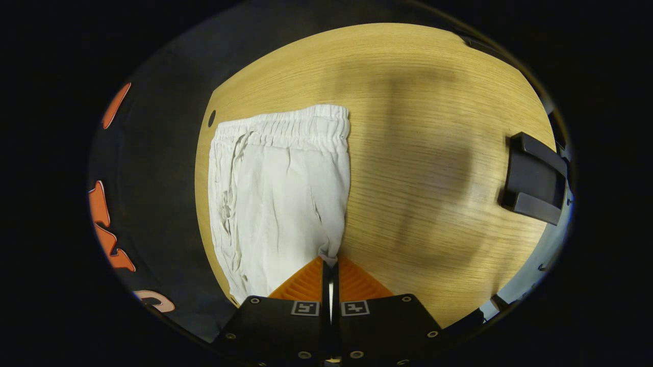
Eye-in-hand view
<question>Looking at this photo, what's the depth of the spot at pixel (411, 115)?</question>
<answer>4.2 inches</answer>
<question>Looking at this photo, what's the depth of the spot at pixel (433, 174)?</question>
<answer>4.0 inches</answer>
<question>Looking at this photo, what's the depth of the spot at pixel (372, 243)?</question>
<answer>5.2 inches</answer>
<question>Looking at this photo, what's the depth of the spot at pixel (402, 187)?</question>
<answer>4.6 inches</answer>
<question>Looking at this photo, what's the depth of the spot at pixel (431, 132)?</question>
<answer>3.9 inches</answer>
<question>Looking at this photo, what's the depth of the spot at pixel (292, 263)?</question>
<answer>6.4 inches</answer>
